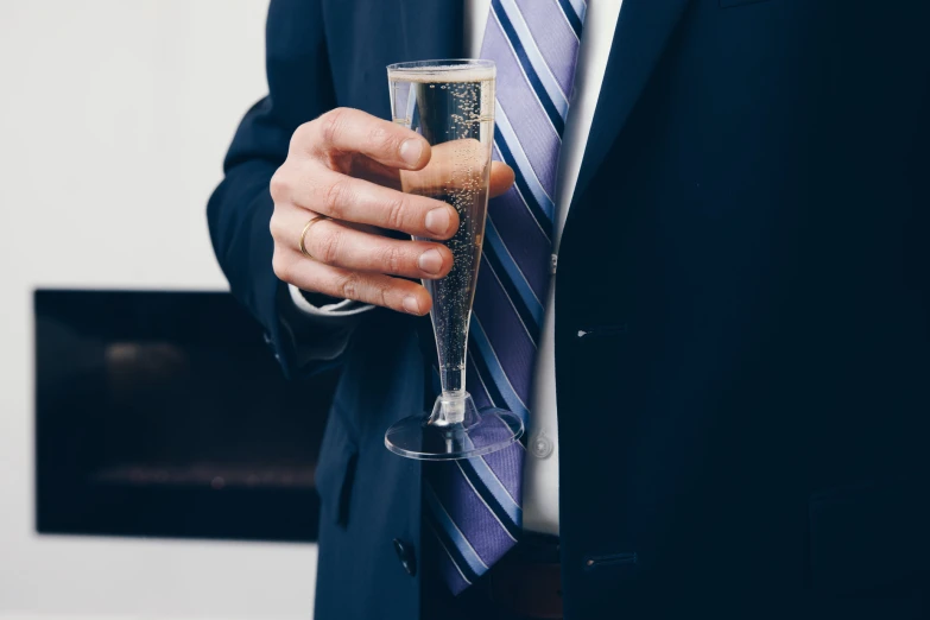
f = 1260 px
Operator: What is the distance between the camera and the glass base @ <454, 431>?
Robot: The depth is 23 in.
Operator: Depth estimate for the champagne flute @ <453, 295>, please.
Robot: It's about 23 in away.
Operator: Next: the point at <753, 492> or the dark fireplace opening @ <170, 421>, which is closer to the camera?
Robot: Closer: the point at <753, 492>
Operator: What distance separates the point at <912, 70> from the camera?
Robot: 24 in, roughly.
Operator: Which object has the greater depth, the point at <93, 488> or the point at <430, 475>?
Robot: Looks like the point at <93, 488>.
